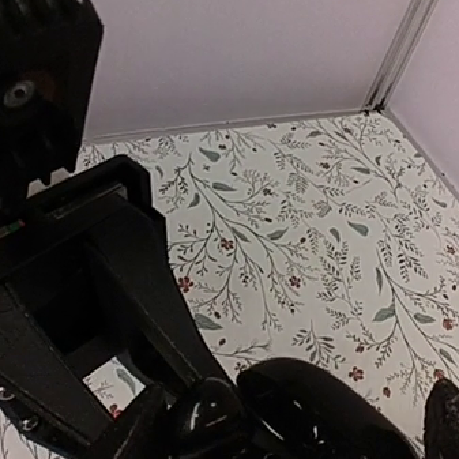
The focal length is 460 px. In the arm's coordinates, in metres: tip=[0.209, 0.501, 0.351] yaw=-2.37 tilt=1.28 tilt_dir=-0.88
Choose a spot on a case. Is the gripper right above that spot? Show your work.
Case: at (333, 422)
Where the gripper would land: (296, 404)
Error right in the picture ~ 0.007 m
Error up in the picture ~ -0.006 m
Picture right, in the arm's axes = (cos(yaw), sin(yaw)) = (cos(-2.37), sin(-2.37)) = (-0.717, -0.697)
Picture up, in the arm's axes = (-sin(yaw), cos(yaw)) = (0.697, -0.717)
Move = error right * picture right + error up * picture up = 0.007 * (-0.717, -0.697) + (-0.006) * (0.697, -0.717) = (-0.009, -0.001) m
Goal = tip + move = (0.209, 0.501) + (-0.009, -0.001) = (0.200, 0.500) m
Distance to move = sqrt((-0.009)**2 + (-0.001)**2) = 0.009 m
Lined up (within 0.02 m)? 0.009 < 0.02, so yes
